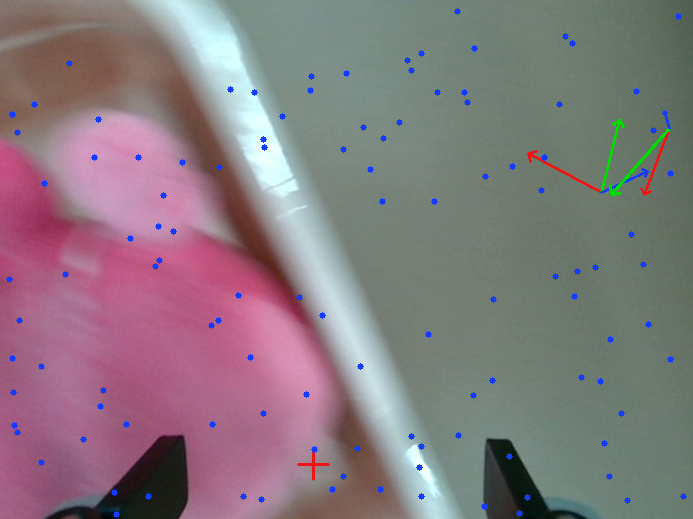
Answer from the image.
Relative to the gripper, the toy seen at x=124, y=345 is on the left.
